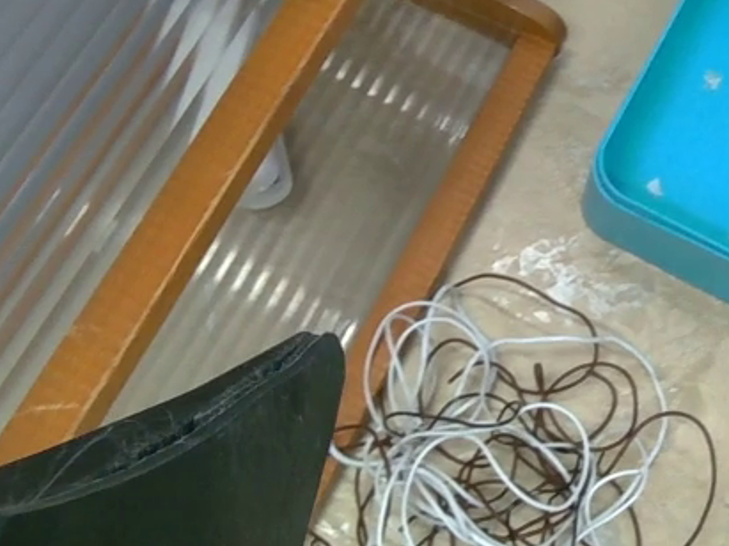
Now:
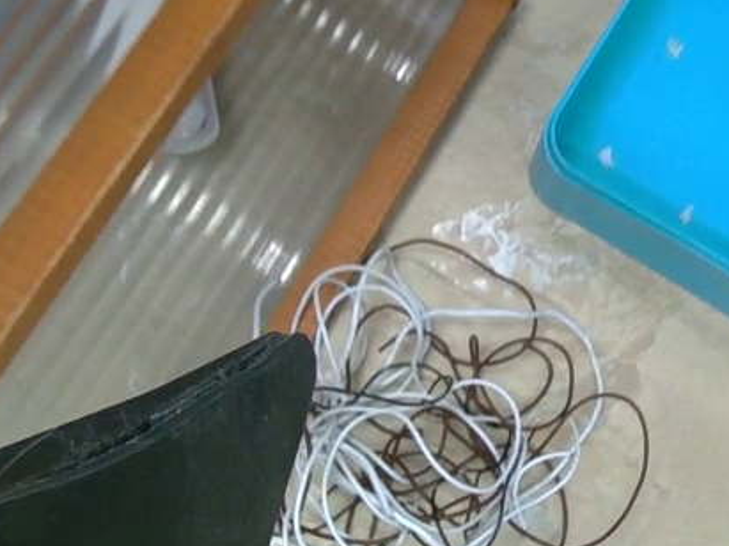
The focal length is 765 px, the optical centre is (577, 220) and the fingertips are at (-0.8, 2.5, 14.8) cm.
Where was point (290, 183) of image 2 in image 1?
[357, 231]
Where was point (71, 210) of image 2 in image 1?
[173, 244]
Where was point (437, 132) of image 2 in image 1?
[492, 174]
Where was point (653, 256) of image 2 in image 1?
[708, 278]
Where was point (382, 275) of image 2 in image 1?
[447, 309]
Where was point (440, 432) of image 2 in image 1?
[511, 460]
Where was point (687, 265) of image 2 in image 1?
out of view
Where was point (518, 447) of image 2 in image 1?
[587, 469]
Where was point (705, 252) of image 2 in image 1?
out of view
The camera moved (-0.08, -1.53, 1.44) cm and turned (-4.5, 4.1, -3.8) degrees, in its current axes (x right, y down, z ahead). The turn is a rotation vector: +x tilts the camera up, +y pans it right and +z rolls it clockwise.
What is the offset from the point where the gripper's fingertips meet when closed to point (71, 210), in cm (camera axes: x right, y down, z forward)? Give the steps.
Same point in image 1: (173, 244)
Lens distortion: small
Without the rotation = (173, 244) rotated by (4.5, -4.1, 3.8) degrees = (100, 154)
Parallax in y = 154 - 210 = -56 px
Pixels from centre = 154 - 220 = -66 px
Depth = (focal length · move down - pixels from centre · move ahead) / parallax = (765 · (-1.53) - (-66) · 1.44) / (-56) = (-1170.45 - (-95.04)) / (-56) = -1075.41 / (-56) = 19.2 cm
Right of the camera = (x - centre x) · depth / focal length = (71 - 577) · 19.2 / 765 = -12.7 cm
Down from the camera = (y - centre y) · depth / focal length = (210 - 220) · 19.2 / 765 = -0.3 cm
Offset = (right, down, depth) - fingertips = (-12.7, -0.3, 19.2) - (-0.8, 2.5, 14.8) = (-11.9, -2.8, 4.4) cm
Between the fingers? no
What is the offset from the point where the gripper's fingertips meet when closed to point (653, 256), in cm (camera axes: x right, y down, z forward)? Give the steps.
Same point in image 1: (708, 278)
Lens distortion: small
Without the rotation = (708, 278) rotated by (4.5, -4.1, 3.8) degrees = (650, 224)
Parallax in y = 224 - 256 = -32 px
Pixels from centre = 224 - 220 = 4 px
Depth = (focal length · move down - pixels from centre · move ahead) / parallax = (765 · (-1.53) - 4 · 1.44) / (-32) = (-1170.45 - 5.76) / (-32) = -1176.21 / (-32) = 36.8 cm
Right of the camera = (x - centre x) · depth / focal length = (653 - 577) · 36.8 / 765 = 3.7 cm
Down from the camera = (y - centre y) · depth / focal length = (256 - 220) · 36.8 / 765 = 1.7 cm
Offset = (right, down, depth) - fingertips = (3.7, 1.7, 36.8) - (-0.8, 2.5, 14.8) = (4.5, -0.8, 22.0) cm
Between the fingers? no
